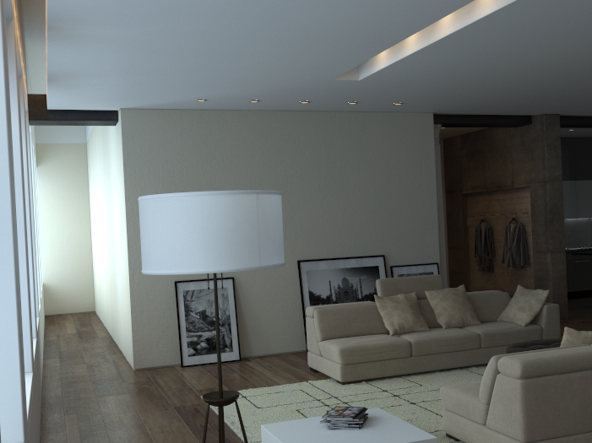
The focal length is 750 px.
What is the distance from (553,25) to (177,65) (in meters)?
3.14

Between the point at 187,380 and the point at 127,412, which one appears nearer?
the point at 127,412

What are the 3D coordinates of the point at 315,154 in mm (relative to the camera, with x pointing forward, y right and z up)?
(9405, 247, 835)

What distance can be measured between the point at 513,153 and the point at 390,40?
5.90 metres

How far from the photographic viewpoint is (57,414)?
6.70 metres

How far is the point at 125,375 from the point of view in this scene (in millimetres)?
8413

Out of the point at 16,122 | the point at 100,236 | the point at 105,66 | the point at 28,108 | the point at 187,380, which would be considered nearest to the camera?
the point at 16,122

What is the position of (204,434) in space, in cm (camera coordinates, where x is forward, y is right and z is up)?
(365, -44, -104)

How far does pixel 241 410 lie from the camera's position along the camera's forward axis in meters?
6.36

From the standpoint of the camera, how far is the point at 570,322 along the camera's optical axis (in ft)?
34.3

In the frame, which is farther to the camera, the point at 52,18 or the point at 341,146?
the point at 341,146

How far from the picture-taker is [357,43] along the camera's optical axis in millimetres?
6012

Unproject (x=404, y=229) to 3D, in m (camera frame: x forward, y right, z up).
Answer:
(9.77, 1.43, -0.10)

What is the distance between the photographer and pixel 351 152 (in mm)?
9558

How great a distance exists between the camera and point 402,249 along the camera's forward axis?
975cm

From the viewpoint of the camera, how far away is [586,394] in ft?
14.5

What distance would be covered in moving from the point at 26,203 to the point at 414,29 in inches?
145

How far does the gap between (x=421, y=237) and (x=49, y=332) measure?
259 inches

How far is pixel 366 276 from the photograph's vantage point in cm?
952

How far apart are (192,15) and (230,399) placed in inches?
106

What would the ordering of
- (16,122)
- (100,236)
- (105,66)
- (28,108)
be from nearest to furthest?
(16,122), (105,66), (28,108), (100,236)

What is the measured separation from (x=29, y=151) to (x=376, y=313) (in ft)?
14.1
